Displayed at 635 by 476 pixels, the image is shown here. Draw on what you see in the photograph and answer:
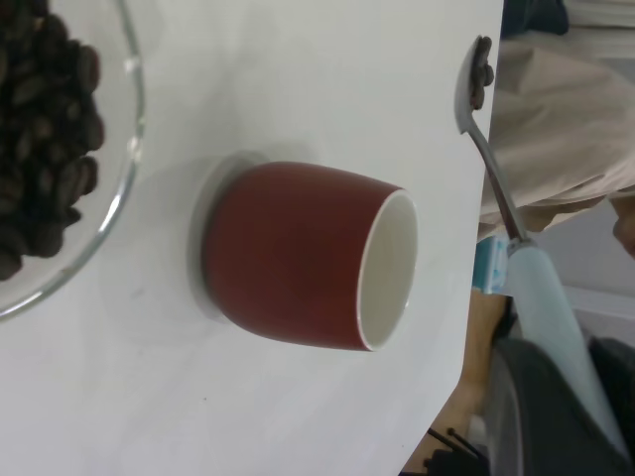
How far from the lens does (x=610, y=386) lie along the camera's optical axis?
0.371 feet

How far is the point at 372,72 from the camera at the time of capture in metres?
0.46

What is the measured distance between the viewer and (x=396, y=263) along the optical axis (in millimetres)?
336

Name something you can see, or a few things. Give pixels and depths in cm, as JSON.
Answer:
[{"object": "red cup", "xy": [289, 258], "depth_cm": 27.8}, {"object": "blue spoon", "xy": [545, 308], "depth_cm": 12.0}]

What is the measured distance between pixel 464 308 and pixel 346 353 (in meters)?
0.41

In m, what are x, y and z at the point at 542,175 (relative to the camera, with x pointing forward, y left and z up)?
(1.129, -0.402, 0.130)

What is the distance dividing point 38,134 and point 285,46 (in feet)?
0.78

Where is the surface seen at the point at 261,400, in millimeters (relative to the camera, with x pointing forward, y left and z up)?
(393, 41, -100)

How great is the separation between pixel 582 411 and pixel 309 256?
18.5cm

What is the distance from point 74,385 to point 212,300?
89 mm

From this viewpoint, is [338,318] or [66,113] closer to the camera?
[66,113]

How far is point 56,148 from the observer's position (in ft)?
0.45

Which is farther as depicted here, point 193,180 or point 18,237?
point 193,180

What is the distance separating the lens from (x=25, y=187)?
0.429 ft

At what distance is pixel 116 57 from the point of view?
14.8 centimetres

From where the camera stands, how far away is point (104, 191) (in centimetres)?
14.8

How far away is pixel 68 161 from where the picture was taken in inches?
5.48

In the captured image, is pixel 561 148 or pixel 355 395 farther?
pixel 561 148
